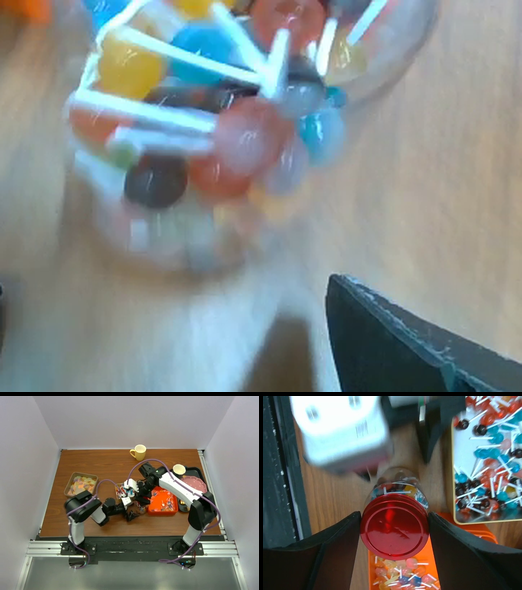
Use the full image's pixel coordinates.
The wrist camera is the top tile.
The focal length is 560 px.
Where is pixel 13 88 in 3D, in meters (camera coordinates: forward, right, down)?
(0.178, -0.082, -0.036)

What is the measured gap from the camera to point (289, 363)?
0.16 m

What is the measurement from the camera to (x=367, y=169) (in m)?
0.20

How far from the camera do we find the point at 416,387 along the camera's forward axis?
0.10m

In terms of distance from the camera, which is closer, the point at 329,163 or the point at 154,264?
the point at 154,264

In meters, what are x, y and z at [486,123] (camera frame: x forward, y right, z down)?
(0.224, 0.085, -0.028)

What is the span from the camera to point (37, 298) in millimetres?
149

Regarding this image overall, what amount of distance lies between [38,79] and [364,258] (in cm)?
12.2

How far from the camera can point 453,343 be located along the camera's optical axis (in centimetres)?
10.2

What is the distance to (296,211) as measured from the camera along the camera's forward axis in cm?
18.4

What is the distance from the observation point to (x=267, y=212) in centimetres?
18.1

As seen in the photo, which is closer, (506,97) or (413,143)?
(413,143)

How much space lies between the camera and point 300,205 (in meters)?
0.18

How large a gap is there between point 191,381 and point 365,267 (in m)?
0.07

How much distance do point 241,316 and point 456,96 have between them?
12.7 centimetres

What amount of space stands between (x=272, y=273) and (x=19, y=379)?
7.7 centimetres

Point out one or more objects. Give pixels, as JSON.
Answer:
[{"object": "clear jar", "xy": [213, 90]}]

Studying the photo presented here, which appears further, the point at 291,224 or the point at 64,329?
the point at 291,224
